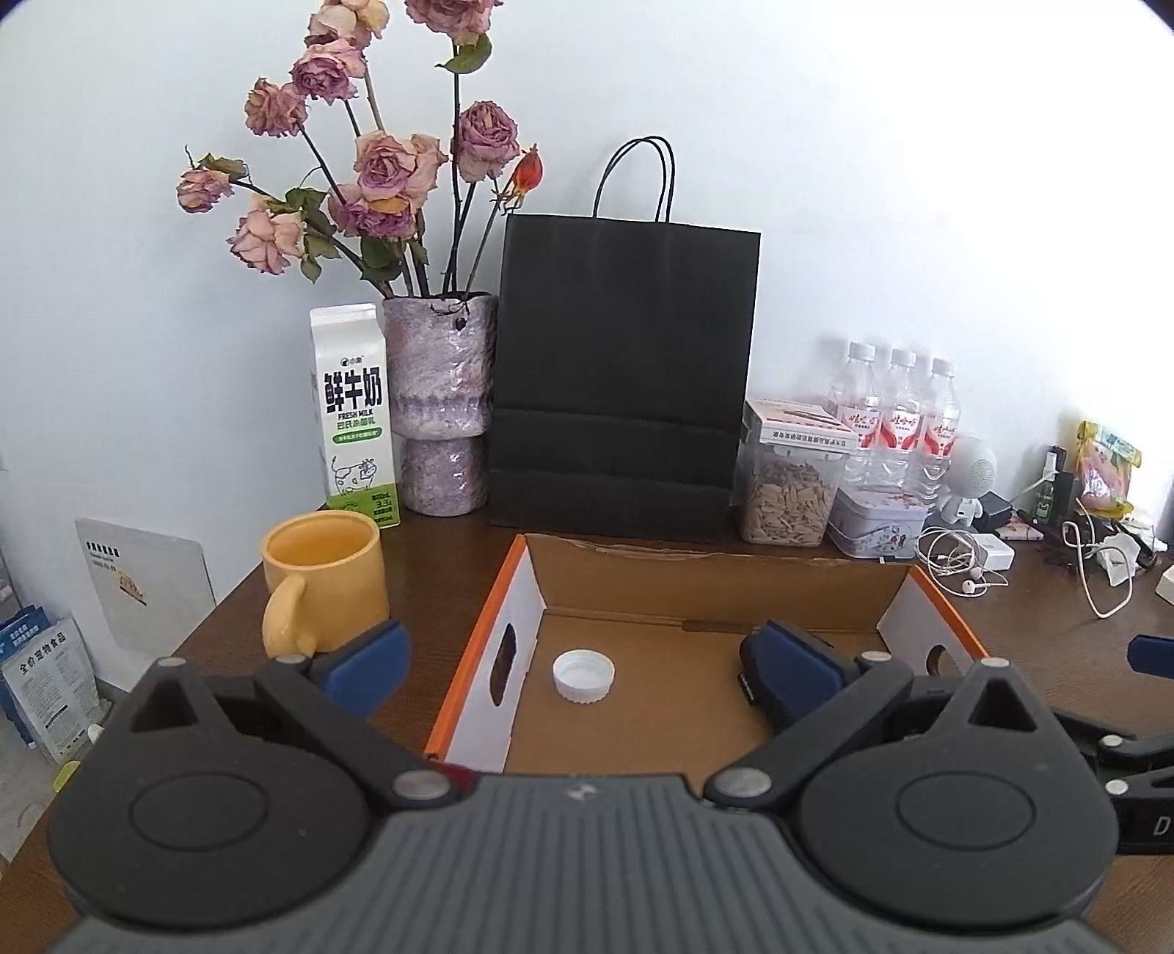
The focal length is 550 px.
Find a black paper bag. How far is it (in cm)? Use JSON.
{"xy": [625, 326], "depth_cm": 51.7}
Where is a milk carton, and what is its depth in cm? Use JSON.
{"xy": [348, 339], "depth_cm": 48.1}
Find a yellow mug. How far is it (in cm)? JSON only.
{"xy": [315, 597], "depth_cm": 34.3}
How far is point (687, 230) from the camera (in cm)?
48.1
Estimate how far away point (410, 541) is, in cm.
54.4
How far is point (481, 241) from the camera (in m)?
0.560
